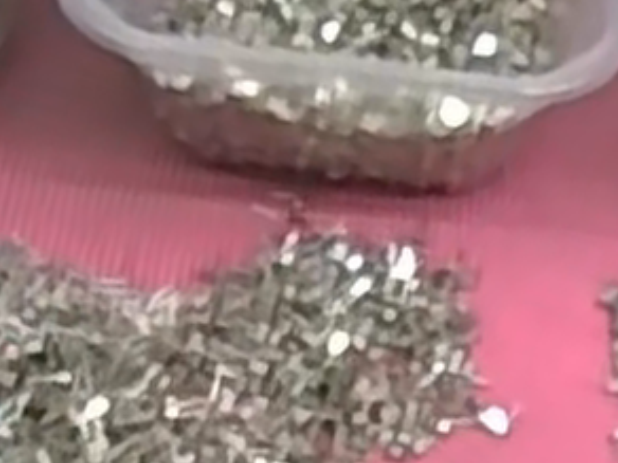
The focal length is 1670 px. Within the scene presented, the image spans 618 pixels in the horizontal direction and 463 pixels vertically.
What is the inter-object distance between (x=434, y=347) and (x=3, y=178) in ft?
0.500

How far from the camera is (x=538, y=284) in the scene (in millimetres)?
525

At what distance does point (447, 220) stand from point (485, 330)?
0.047 meters

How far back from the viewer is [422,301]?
513mm

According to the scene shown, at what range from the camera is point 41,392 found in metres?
0.473

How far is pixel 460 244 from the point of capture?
0.534 m

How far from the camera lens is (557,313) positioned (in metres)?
0.517

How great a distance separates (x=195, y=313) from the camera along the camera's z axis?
1.661 ft

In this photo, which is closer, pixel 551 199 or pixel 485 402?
pixel 485 402

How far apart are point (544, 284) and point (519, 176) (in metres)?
0.046

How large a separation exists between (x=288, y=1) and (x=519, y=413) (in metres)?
0.183

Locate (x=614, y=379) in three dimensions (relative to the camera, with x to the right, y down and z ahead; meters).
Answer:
(0.092, 0.045, 0.501)

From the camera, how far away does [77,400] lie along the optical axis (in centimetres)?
47.5

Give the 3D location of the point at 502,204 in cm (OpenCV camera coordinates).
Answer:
(6.4, -0.9, 54.7)

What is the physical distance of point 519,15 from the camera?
57.4 centimetres

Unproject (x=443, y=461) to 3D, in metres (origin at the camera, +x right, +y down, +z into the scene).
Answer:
(0.039, 0.066, 0.481)

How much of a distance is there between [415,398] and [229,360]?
0.056 metres

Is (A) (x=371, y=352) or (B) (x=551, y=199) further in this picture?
(B) (x=551, y=199)

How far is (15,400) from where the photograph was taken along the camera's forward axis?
0.470 metres

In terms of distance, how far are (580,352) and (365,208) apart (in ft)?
0.280
